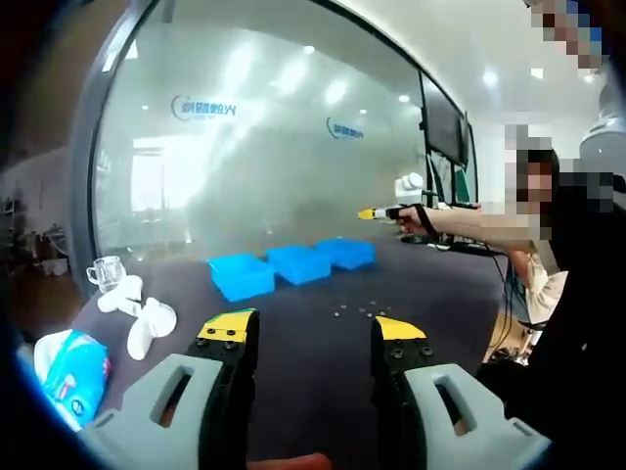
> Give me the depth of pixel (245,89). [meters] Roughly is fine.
0.61
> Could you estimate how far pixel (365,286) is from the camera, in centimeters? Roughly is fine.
45
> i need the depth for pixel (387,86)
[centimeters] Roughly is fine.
111
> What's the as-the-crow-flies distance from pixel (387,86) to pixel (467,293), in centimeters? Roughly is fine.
134
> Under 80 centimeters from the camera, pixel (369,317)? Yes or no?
yes
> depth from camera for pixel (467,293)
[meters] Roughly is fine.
0.35
